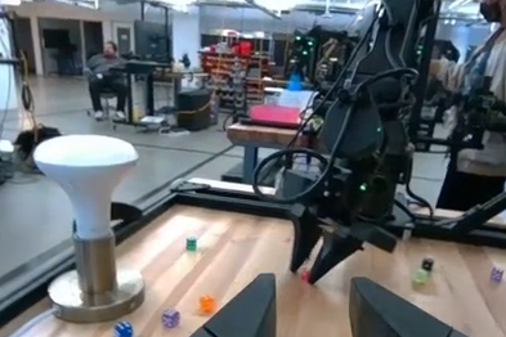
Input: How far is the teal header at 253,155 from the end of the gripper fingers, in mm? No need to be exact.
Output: Not found.
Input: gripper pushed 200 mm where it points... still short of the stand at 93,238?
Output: Yes.
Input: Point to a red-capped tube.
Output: Not in frame.
